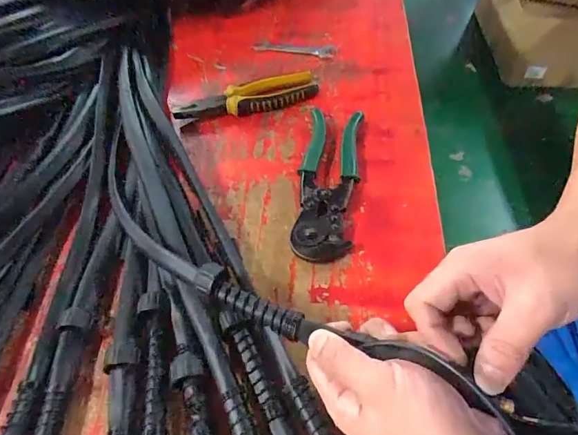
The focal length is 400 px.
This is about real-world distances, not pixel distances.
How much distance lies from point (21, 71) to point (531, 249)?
2.177 feet

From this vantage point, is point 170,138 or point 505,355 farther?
point 170,138

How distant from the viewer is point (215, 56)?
24.64 inches

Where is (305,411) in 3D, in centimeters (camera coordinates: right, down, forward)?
(1.2, 14.3, 30.6)

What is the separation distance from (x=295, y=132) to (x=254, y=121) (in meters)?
0.064

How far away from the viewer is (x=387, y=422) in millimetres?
243

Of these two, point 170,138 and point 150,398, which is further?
point 170,138

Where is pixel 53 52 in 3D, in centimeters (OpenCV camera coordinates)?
(-35.8, -25.1, 58.6)

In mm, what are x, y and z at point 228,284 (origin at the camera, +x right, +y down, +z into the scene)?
(-50, 55, 335)

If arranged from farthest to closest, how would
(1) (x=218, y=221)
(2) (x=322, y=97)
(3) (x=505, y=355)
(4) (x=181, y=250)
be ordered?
1. (2) (x=322, y=97)
2. (1) (x=218, y=221)
3. (4) (x=181, y=250)
4. (3) (x=505, y=355)

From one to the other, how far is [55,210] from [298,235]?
280mm

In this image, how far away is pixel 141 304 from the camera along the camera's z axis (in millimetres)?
351

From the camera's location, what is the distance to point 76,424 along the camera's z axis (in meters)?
0.327

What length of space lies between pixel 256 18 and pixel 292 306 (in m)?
0.534

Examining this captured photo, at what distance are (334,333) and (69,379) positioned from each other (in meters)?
0.229

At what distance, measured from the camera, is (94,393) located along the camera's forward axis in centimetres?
34.4

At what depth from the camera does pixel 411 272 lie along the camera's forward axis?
1.273 ft

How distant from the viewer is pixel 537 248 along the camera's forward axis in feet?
0.864

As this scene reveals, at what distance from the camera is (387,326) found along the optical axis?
0.300 m

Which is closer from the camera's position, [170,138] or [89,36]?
[170,138]

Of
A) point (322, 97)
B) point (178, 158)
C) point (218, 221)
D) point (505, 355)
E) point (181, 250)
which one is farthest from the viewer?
point (322, 97)

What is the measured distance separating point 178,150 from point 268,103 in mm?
140

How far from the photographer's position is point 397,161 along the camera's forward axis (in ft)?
1.545
